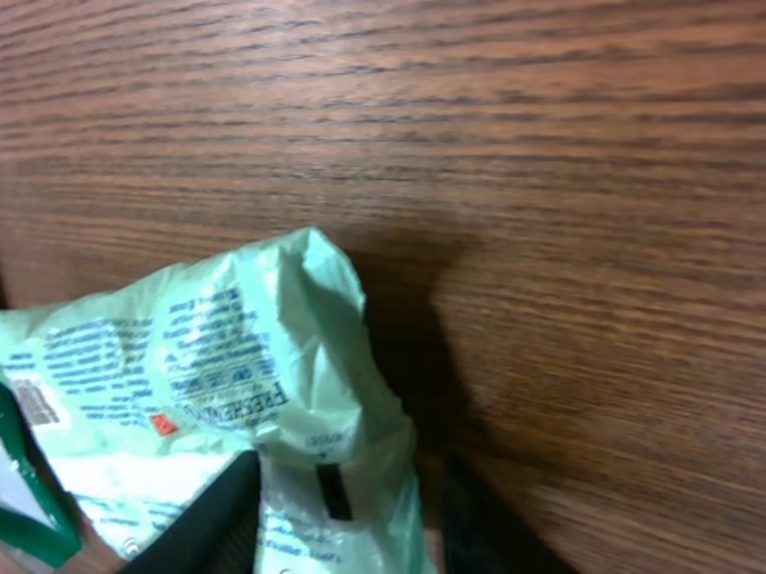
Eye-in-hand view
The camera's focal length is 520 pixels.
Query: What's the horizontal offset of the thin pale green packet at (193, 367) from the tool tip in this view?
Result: 2.6 cm to the left to line up with the thin pale green packet at (193, 367).
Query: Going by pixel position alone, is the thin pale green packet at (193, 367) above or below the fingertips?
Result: The thin pale green packet at (193, 367) appears above the fingertips in the picture.
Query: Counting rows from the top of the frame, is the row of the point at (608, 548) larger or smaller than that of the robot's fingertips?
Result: The row number is larger for the point at (608, 548).
